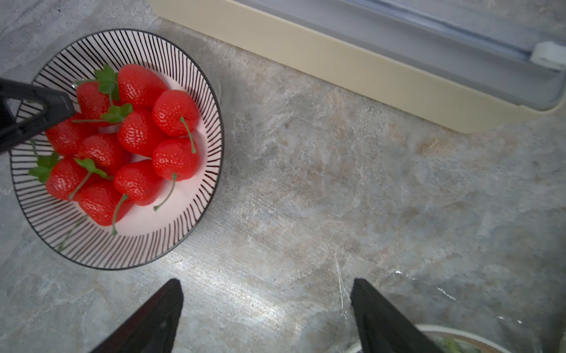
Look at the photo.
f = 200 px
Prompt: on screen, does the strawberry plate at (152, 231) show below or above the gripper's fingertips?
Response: The strawberry plate at (152, 231) appears above the gripper's fingertips in the 2D image.

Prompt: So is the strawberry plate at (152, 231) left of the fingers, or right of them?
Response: For the strawberry plate at (152, 231), it's left.

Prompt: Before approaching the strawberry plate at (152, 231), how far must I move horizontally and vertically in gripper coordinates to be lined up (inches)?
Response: It's 4.8 inches to the left and 1.9 inches down in the gripper's frame.

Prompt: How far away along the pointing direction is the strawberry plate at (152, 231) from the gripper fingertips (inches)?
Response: About 3.7 inches.

